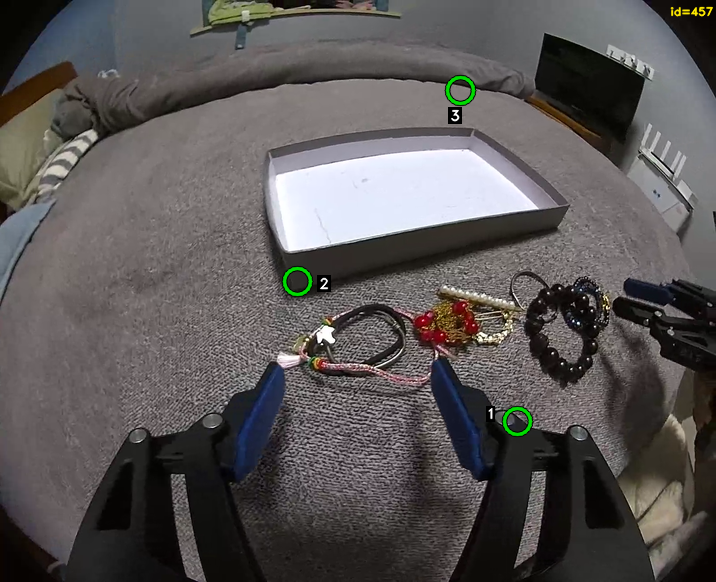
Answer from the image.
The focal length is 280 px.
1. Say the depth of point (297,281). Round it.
Around 0.19 metres
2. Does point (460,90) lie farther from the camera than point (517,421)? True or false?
True
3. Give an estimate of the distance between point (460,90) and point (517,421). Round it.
Around 0.91 metres
